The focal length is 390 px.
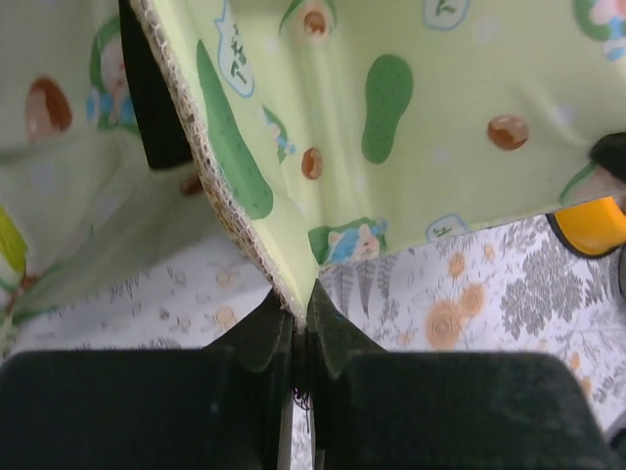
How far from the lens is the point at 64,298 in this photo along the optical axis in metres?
0.20

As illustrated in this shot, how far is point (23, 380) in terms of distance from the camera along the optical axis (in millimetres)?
32

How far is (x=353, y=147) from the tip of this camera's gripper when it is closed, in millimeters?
98

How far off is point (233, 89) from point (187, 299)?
0.14 meters

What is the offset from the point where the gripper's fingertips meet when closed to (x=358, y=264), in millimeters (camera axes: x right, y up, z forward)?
(42, -2, 143)

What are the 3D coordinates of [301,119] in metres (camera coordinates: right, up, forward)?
(-0.002, 0.066, 0.214)

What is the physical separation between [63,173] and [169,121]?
2.32 inches

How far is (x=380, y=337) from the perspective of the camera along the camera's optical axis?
0.992 ft

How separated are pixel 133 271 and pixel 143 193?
46 mm

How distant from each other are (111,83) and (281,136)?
9.2cm

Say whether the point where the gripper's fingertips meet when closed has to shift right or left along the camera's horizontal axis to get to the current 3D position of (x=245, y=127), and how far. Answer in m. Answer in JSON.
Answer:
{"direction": "left", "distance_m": 0.020}

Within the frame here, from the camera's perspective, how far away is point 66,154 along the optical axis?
0.19 meters

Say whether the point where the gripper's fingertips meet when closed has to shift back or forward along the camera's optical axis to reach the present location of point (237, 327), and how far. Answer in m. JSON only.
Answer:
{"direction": "back", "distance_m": 0.057}

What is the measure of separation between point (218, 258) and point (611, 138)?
0.21 metres

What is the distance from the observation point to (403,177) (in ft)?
0.67

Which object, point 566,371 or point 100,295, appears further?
point 100,295

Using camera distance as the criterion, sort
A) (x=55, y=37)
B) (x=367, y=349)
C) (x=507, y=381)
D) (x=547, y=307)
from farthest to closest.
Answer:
(x=547, y=307) → (x=55, y=37) → (x=367, y=349) → (x=507, y=381)

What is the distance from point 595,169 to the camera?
0.553ft

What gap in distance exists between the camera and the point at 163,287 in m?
0.23

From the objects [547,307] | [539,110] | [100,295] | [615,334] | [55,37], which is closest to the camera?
[539,110]

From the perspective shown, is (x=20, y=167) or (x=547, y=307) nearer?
(x=20, y=167)

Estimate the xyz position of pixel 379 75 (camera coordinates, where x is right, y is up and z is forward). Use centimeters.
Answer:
(3.8, 8.3, 19.5)

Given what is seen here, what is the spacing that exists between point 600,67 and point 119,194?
225 millimetres

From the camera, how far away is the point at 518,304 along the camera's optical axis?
38.1 centimetres

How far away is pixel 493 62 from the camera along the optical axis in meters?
0.16

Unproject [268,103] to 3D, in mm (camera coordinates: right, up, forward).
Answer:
(-20, 74, 209)

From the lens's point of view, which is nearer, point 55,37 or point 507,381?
point 507,381
